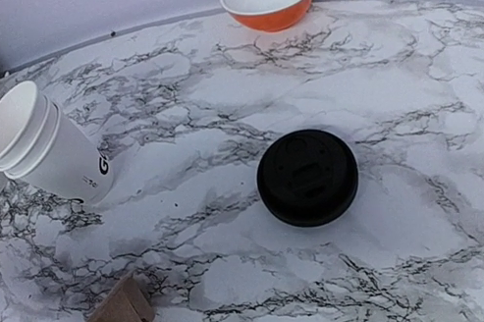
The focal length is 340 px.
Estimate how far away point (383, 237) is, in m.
0.267
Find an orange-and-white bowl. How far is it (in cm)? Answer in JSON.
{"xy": [268, 0], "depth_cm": 38.6}
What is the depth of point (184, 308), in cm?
29.2
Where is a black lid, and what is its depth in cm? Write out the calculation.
Position in the image: (307, 170)
Edge pixels: (307, 130), (307, 226)
Span in pixels = 226 − 130 = 96 px
True span ≈ 8.5 cm
Distance = focal length × true span / span in pixels = 340 × 8.5 / 96 = 30.1 cm
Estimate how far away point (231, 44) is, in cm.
40.4
